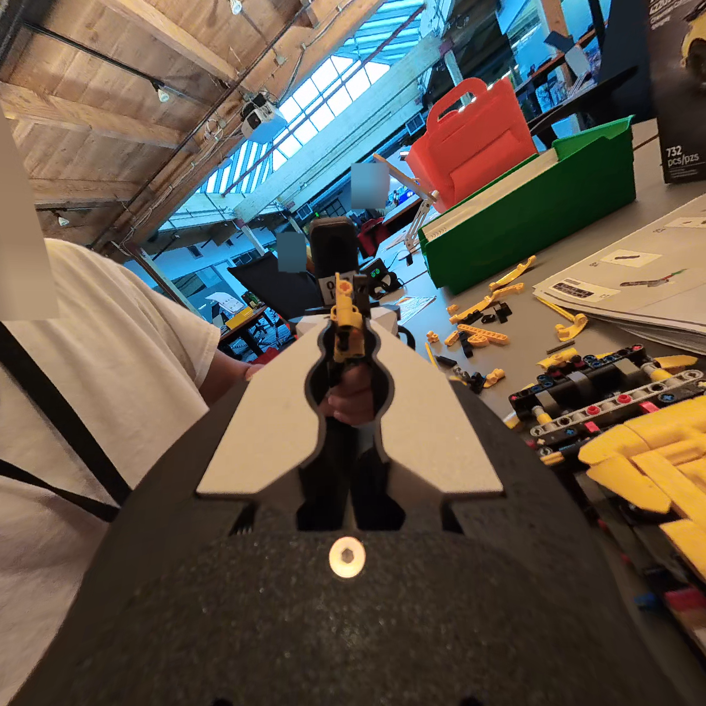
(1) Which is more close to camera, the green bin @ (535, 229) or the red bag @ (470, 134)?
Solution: The green bin.
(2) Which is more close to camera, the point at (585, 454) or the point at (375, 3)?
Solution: The point at (585, 454).
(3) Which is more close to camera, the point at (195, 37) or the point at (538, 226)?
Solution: The point at (538, 226).
